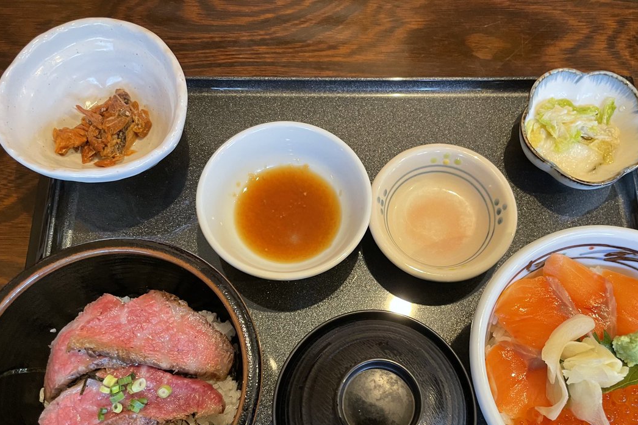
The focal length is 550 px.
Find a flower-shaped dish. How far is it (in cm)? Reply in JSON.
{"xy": [620, 118], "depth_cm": 35.2}
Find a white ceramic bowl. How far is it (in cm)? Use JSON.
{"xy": [89, 84], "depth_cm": 34.4}
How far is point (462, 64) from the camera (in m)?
0.391
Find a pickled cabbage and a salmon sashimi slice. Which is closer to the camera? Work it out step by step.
Pickled cabbage: at (574, 135), depth ≈ 34.4 cm
Salmon sashimi slice: at (585, 291), depth ≈ 27.5 cm
Depths: 27.5 < 34.4
Closer: salmon sashimi slice
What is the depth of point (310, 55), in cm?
38.7
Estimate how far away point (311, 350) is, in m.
0.270
